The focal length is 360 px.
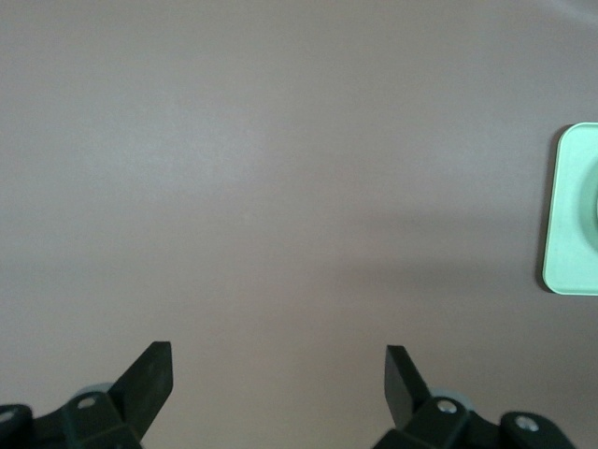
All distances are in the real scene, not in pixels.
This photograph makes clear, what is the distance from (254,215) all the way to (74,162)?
289 millimetres

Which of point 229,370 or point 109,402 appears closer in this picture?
point 109,402

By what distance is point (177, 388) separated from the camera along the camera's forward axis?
598mm

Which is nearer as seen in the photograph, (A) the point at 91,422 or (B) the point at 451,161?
(A) the point at 91,422

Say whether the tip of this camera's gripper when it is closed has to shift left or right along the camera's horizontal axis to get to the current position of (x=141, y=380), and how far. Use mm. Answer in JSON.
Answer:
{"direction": "left", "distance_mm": 45}

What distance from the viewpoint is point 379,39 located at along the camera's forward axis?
1.747ft

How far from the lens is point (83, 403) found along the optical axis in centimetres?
10.6

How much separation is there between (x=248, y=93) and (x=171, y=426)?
1.829 feet

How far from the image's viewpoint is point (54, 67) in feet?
1.760

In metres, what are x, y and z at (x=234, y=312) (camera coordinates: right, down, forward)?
(-0.109, 0.136, 0.582)

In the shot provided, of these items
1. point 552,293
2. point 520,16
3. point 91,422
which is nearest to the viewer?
point 91,422

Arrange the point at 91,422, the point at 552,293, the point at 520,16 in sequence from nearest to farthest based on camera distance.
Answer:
the point at 91,422 → the point at 520,16 → the point at 552,293

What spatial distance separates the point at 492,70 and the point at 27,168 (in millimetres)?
725

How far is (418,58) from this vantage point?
53.6 cm

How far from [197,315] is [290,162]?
28.6 cm

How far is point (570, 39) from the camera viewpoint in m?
0.533

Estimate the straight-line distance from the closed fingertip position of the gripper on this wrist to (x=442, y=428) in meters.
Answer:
0.083

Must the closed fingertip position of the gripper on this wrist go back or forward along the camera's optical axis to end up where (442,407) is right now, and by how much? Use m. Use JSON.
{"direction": "back", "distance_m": 0.058}

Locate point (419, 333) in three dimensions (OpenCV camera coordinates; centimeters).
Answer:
(19.0, 17.0, 58.6)

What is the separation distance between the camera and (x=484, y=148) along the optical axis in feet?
1.811

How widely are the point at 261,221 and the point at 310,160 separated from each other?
0.121 meters

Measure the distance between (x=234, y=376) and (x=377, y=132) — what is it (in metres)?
0.453

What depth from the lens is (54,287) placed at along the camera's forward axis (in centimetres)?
57.7

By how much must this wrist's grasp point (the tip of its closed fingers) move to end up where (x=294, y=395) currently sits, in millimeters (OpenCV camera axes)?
(-1, 214, 435)

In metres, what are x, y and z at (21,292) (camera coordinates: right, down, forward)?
(-0.451, 0.103, 0.579)

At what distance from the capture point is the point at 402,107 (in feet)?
1.786

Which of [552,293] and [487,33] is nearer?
[487,33]
